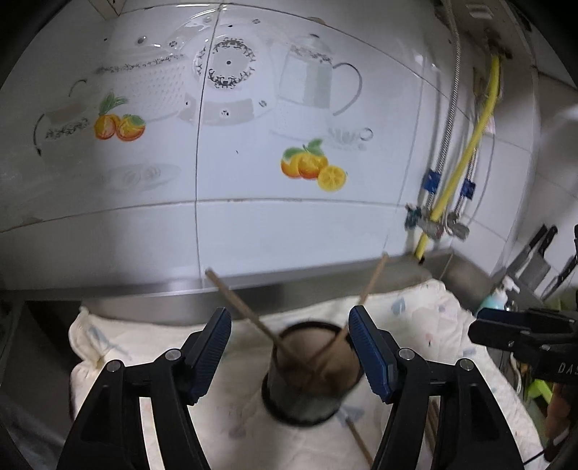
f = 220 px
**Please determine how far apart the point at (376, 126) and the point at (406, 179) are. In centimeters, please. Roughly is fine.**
12cm

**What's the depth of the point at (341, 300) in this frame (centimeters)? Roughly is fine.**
38cm

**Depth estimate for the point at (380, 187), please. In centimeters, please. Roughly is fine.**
33cm

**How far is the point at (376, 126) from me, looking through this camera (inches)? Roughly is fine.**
11in

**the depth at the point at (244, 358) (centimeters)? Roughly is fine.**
30cm

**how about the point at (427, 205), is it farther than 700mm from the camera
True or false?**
false

